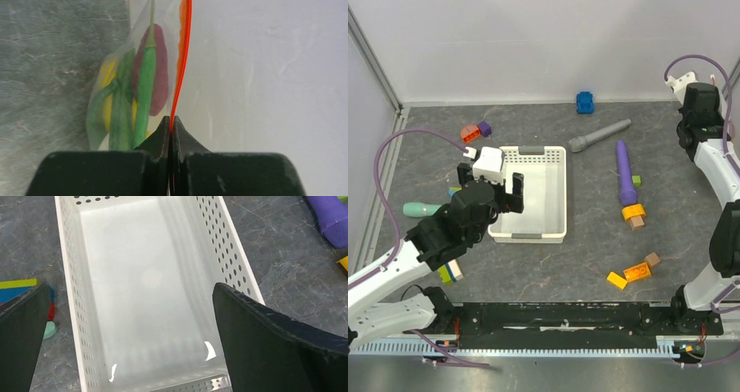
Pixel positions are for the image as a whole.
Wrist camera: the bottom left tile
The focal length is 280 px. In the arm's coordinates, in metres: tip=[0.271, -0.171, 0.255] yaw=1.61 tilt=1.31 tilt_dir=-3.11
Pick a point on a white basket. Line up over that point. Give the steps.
White basket: pixel (62, 229)
Where the gripper would land: (130, 347)
Gap right in the image ≈ -0.082 m
Gap up in the image ≈ 0.127 m
Image right, in the arm's axes = (cos(yaw), sin(yaw)) = (cos(1.61), sin(1.61)) = (-0.039, 0.999)
Image up, in the arm's axes = (-sin(yaw), cos(yaw)) = (-0.999, -0.039)
Move = gap right × image right + gap up × image up = -0.082 × (-0.039, 0.999) + 0.127 × (-0.999, -0.039) = (-0.124, -0.087) m
New position = tip + move = (0.271, -0.171) + (-0.124, -0.087) = (0.147, -0.258) m
Distance to move = √((-0.124)² + (-0.087)²) = 0.151 m
Lined up already (within 0.02 m)? 0.151 ≥ 0.02, so no
